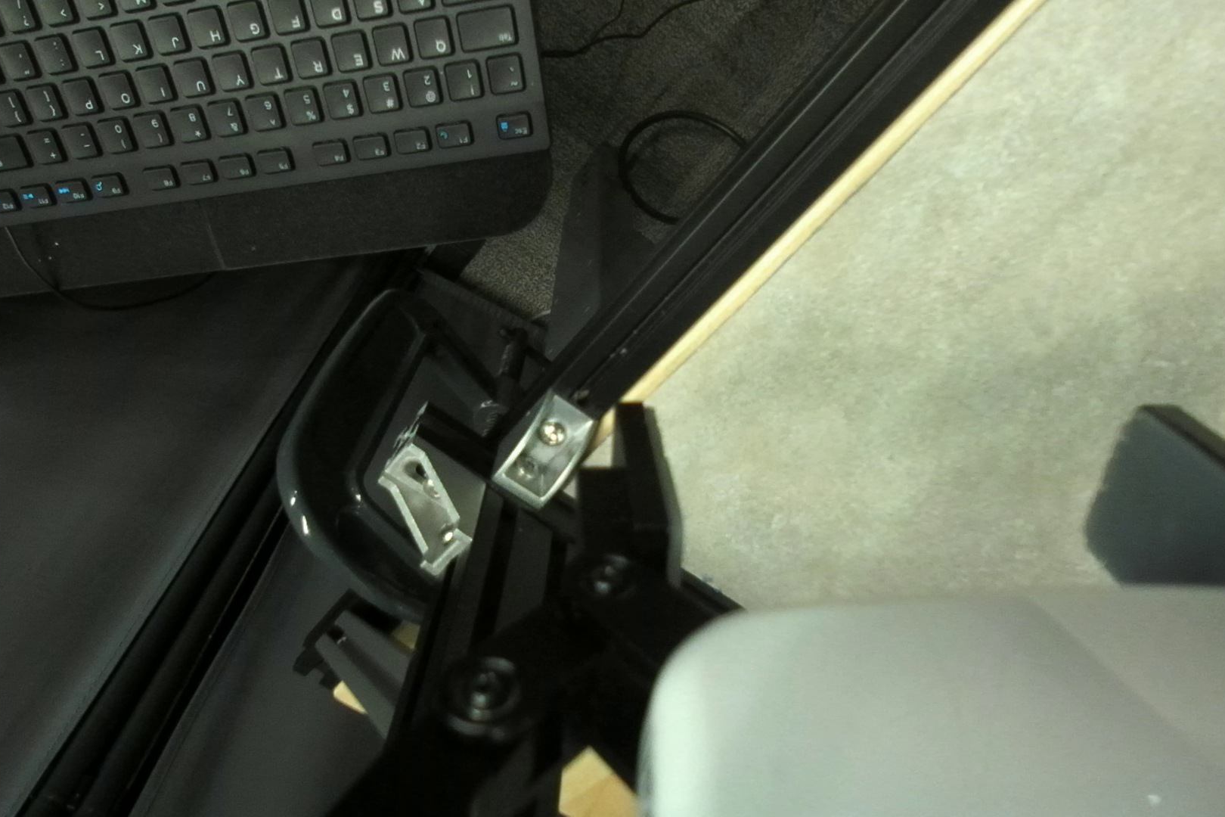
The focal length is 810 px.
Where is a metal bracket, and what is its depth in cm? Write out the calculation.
Pixel: (532, 469)
Endpoints: (511, 495), (575, 406)
Span in pixels = √((575 - 511)² + (495 - 406)²) = 110 px
True span ≈ 3.5 cm
Distance = focal length × true span / span in pixels = 810 × 3.5 / 110 = 25.8 cm
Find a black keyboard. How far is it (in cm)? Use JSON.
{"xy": [18, 112], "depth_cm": 38.7}
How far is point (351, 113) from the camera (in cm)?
37.2
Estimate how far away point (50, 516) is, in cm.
59.7
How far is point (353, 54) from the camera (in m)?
0.359
